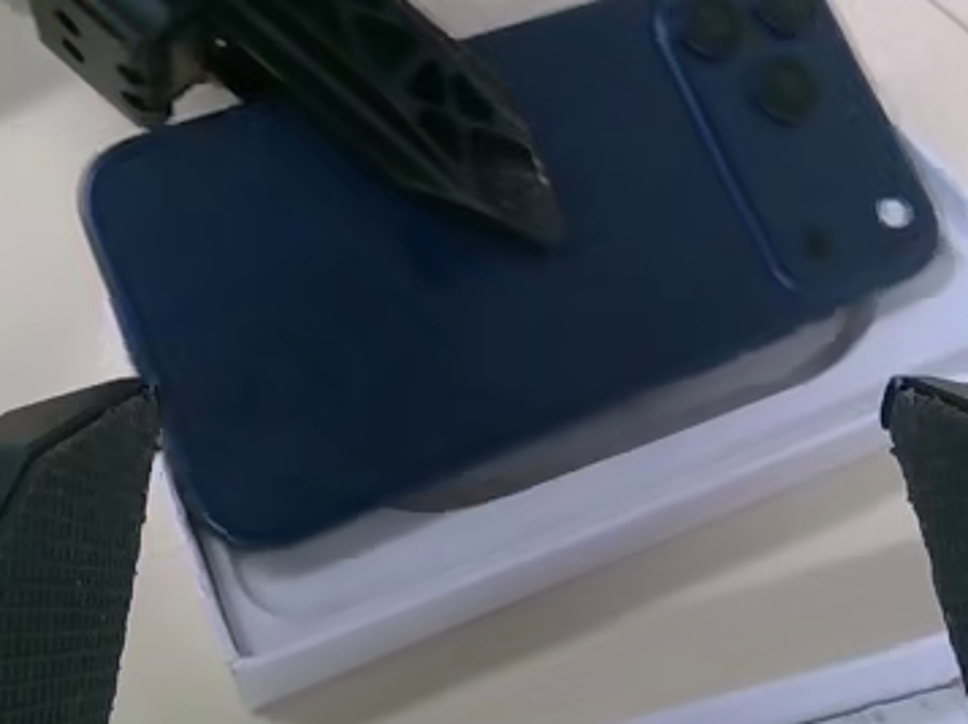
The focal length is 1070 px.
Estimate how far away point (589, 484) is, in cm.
19.3
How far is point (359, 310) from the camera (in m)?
0.184
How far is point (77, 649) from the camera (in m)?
0.079
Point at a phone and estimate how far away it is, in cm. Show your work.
Location: (760, 145)
Endpoints: (141, 371), (861, 75)
Span in pixels = sqrt((861 - 141)^2 + (371 - 75)^2) = 778 px
Real span ≈ 15.0 cm
Depth = focal length * real span / span in pixels = 1070 * 15.0 / 778 = 20.6 cm
